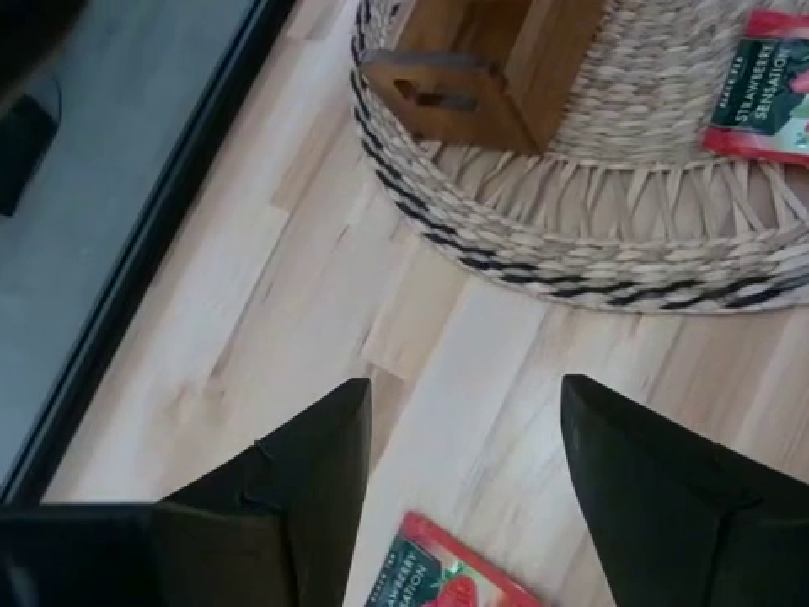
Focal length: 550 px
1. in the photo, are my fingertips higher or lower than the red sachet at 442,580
Higher.
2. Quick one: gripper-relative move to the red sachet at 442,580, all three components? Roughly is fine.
Left 0 cm, then down 14 cm, then forward 8 cm.
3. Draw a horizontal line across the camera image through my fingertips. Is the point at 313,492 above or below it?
Below.
